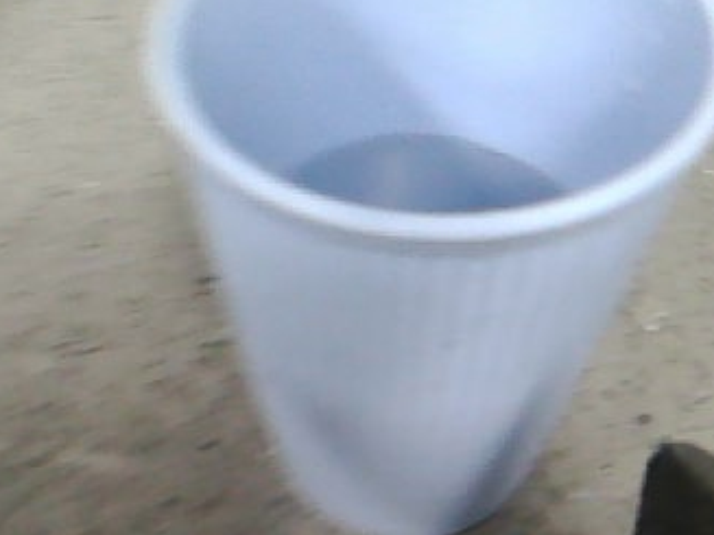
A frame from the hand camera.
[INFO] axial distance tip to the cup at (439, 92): 10 cm
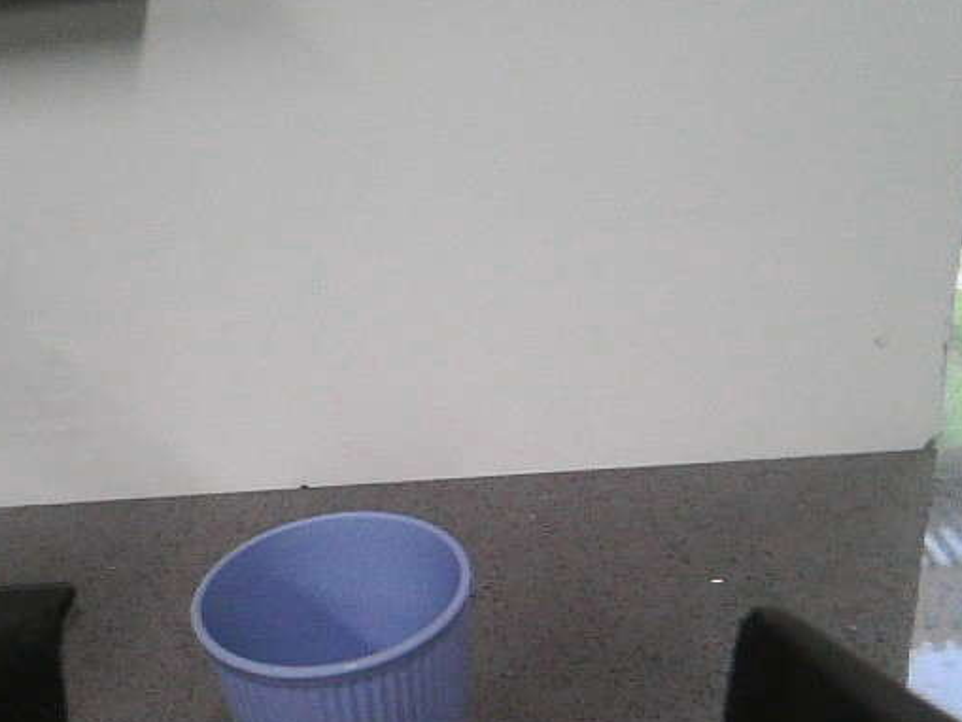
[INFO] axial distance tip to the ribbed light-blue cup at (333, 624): 17 cm
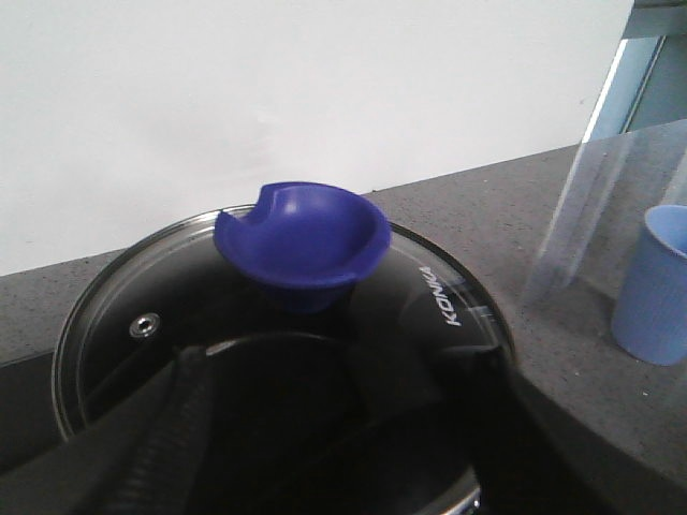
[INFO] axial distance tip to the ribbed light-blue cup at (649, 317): 24 cm
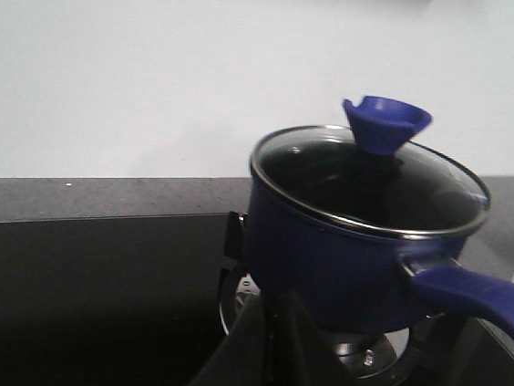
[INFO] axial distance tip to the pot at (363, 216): 14 cm
